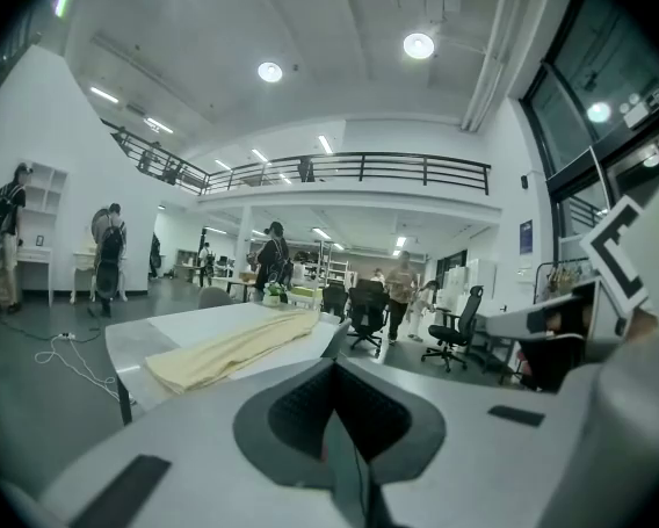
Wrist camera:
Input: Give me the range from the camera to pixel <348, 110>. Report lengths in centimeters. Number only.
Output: 350.0
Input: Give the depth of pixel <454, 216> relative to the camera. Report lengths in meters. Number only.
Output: 2.620
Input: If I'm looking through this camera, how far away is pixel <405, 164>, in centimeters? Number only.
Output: 312.3
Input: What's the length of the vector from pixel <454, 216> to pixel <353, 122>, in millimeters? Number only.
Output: 3235
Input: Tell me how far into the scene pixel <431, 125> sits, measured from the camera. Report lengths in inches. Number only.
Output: 119.9
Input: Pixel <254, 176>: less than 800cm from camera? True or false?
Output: true
